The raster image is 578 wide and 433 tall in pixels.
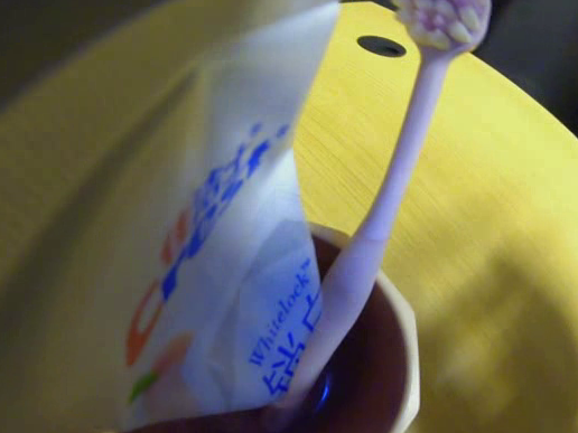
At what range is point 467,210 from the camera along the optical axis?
8.94 inches

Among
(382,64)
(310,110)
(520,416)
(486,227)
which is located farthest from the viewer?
(382,64)

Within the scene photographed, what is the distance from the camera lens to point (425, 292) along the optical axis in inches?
7.76

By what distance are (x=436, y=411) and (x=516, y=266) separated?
0.12 meters

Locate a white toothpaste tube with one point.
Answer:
(169, 251)

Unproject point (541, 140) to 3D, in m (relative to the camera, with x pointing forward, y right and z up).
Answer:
(0.264, 0.229, 0.094)

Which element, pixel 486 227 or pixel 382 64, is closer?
pixel 486 227

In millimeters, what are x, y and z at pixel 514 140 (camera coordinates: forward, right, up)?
(259, 191, 85)

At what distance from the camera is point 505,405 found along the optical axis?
163 millimetres

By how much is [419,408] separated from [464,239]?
12.3 centimetres

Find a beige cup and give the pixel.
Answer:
(397,391)

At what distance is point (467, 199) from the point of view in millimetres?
232

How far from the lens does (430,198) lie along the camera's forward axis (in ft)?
0.76

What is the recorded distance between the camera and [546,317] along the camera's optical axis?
0.628 ft

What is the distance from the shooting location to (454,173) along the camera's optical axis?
9.52 inches

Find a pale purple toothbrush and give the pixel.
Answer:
[387,206]

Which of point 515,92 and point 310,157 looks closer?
point 310,157

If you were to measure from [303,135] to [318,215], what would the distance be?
0.237ft

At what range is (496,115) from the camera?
0.27 metres

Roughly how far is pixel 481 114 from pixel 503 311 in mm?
189
